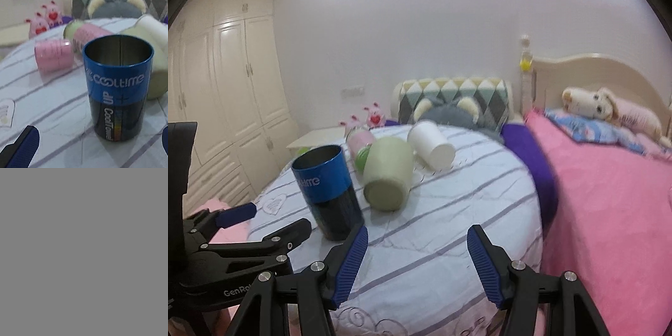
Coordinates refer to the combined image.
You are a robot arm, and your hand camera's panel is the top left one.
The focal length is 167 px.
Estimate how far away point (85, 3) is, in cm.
103.8
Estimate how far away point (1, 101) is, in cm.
26.0
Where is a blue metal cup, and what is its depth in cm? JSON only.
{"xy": [119, 87], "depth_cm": 13.8}
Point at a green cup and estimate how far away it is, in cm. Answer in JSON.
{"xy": [160, 76], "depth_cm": 21.2}
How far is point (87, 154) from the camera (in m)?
0.181
